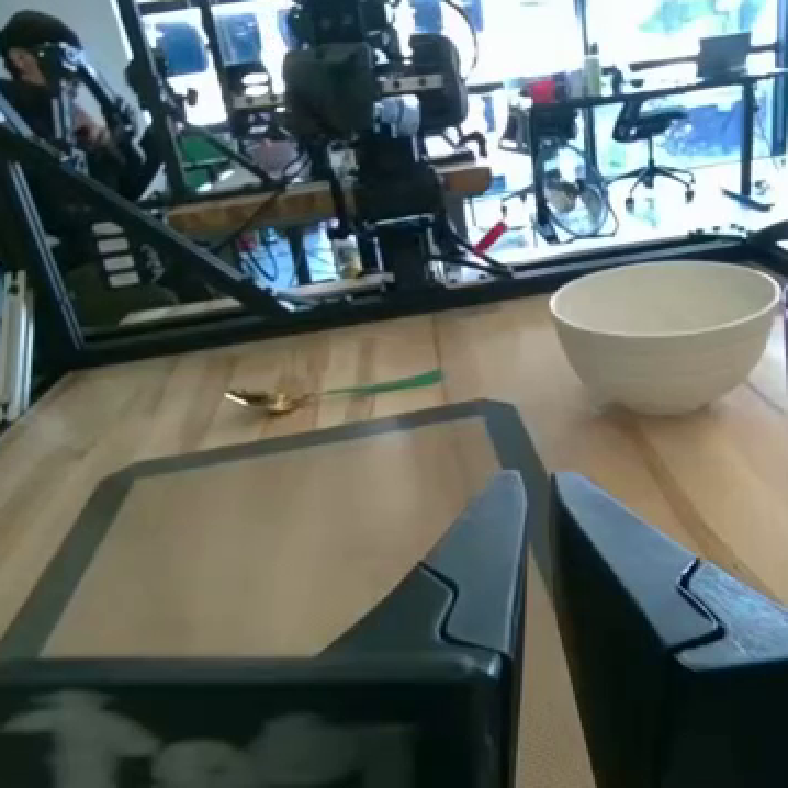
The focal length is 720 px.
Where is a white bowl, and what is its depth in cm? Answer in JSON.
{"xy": [677, 367], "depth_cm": 44.1}
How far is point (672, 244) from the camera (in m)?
0.790
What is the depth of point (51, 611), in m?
0.369
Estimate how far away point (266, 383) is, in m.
0.622
